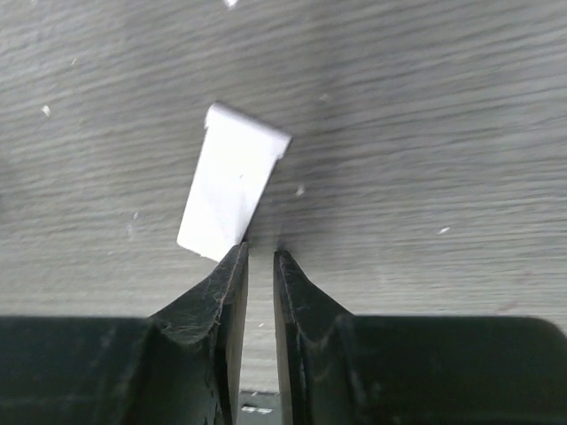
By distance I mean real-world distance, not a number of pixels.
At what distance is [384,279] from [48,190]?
142 mm

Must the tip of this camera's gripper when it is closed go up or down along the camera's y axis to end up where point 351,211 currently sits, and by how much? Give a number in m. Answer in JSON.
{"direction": "up", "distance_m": 0.018}

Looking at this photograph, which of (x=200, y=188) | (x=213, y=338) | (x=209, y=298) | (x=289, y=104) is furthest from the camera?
(x=200, y=188)

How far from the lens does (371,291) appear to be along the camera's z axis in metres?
0.153

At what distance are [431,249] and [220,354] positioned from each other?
0.093 meters

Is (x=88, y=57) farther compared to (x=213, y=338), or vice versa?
(x=88, y=57)

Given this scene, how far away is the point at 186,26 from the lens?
10.7 cm

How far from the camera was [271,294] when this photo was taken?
0.165m

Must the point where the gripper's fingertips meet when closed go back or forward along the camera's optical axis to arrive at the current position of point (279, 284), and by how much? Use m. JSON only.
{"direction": "back", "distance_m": 0.039}

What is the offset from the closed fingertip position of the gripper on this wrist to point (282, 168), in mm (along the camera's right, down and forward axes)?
(9, -32, -21)

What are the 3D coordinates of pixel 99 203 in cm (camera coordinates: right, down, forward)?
(-7.6, -0.4, 15.5)

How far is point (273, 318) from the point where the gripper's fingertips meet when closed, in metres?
0.040

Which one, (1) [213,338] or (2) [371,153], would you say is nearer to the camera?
(1) [213,338]

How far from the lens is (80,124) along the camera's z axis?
13.4 cm

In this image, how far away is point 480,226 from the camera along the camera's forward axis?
126 mm

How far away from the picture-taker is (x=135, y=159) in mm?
138

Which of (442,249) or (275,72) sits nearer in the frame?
(275,72)

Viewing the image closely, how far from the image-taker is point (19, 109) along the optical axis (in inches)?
5.32

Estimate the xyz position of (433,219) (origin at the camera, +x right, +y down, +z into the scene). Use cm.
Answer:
(4.9, 0.2, 12.8)

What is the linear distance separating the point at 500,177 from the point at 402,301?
2.39 inches

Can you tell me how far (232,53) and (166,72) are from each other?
0.88 inches

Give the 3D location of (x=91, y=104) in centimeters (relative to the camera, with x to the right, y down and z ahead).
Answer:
(-6.6, -3.7, 12.8)

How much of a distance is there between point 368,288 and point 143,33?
11.9 centimetres

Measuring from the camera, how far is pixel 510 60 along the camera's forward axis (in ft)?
0.320

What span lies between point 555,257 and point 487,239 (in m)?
0.022

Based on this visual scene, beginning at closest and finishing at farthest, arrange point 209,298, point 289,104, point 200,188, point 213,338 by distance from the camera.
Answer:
point 213,338
point 209,298
point 289,104
point 200,188

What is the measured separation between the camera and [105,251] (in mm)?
172
